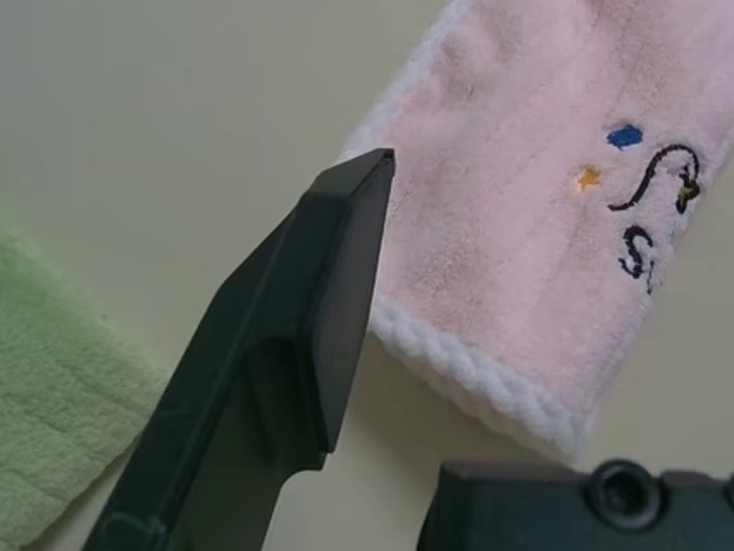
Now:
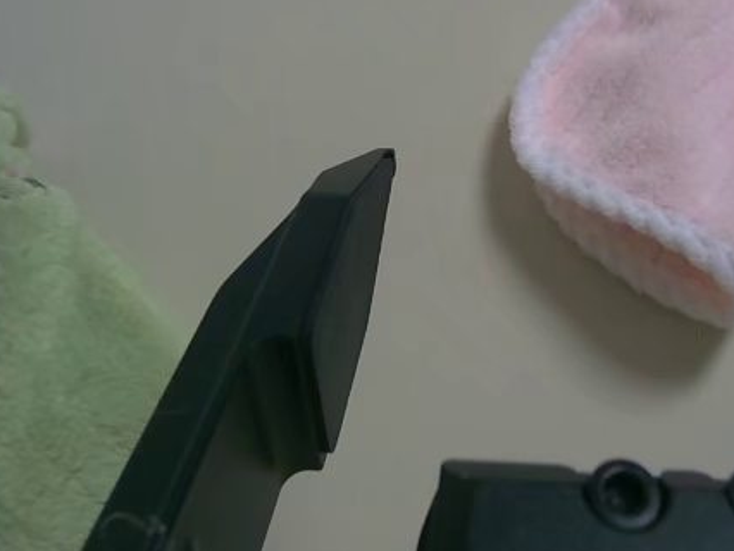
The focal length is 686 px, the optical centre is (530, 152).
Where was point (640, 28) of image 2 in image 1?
[453, 106]
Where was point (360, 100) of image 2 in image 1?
[150, 217]
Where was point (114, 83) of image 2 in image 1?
out of view
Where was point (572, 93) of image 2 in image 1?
hidden
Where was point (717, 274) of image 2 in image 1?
[529, 422]
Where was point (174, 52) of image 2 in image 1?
out of view
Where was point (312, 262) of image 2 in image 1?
on the gripper
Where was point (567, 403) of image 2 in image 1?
[403, 535]
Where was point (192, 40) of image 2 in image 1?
out of view
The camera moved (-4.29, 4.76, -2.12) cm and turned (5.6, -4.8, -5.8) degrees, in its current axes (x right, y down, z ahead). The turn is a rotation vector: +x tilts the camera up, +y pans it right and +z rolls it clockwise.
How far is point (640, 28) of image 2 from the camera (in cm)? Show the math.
Same point in image 1: (453, 106)
Lens distortion: small
With the camera's turn undone = (453, 106) rotated by (-5.6, 4.8, 5.8) degrees = (512, 169)
Parallax in y = 169 - 28 = 141 px
Pixels from centre = 169 - 152 = 17 px
Depth = (focal length · move down - pixels from centre · move ahead) / parallax = (686 · 4.76 - 17 · (-2.12)) / 141 = (3265.36 - (-36.04)) / 141 = 3301.4 / 141 = 23.4 cm
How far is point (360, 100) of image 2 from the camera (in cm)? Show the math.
Same point in image 1: (150, 217)
Lens distortion: small
With the camera's turn undone = (150, 217) rotated by (-5.6, 4.8, 5.8) degrees = (210, 246)
Parallax in x = 210 - 360 = -150 px
Pixels from centre = 210 - 530 = -320 px
Depth = (focal length · move right - pixels from centre · move ahead) / parallax = (686 · (-4.29) - (-320) · (-2.12)) / (-150) = (-2942.94 - 678.4) / (-150) = -3621.34 / (-150) = 24.1 cm
